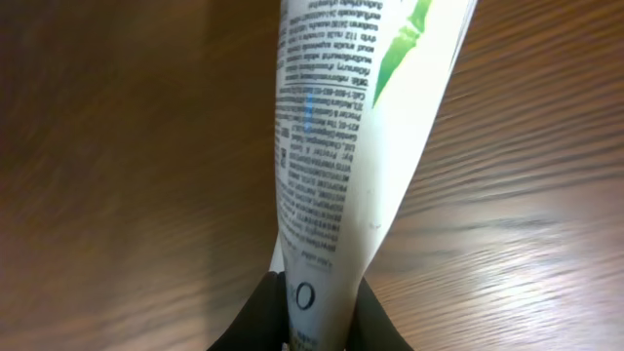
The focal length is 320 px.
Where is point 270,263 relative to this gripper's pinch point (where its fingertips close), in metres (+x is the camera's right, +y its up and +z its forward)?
(-0.016, -0.002, 0.035)

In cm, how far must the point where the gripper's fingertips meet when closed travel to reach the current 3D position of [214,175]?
5.8

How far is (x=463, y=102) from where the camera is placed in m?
0.11

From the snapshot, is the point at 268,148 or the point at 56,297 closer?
the point at 268,148

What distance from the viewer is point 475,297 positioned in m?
0.13

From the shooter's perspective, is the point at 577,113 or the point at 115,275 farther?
the point at 115,275

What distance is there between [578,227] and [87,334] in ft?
0.69

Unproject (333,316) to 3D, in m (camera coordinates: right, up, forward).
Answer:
(0.005, -0.029, 0.064)

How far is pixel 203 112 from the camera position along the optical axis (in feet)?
0.39

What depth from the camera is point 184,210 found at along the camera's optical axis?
0.419 feet

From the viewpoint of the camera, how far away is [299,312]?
6.6 cm

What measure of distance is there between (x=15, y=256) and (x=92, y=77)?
0.09 metres

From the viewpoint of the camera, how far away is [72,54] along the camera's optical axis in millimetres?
118

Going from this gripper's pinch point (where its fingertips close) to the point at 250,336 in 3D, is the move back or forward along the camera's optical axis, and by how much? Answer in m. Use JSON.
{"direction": "back", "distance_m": 0.037}

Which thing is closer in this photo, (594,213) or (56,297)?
(594,213)

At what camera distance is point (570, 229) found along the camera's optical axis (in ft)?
0.39

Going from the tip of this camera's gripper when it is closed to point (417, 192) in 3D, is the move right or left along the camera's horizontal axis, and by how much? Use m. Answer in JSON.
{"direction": "right", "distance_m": 0.041}

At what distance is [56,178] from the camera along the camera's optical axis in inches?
5.07

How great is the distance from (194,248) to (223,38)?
0.08 m

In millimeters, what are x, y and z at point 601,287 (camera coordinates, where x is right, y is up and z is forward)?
(113, -44, 122)

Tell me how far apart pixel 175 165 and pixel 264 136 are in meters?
0.04

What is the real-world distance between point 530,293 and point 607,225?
0.123 ft

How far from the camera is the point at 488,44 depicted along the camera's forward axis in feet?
0.35

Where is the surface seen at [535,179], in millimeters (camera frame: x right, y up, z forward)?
(84, -2, 116)

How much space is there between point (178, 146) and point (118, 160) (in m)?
0.03
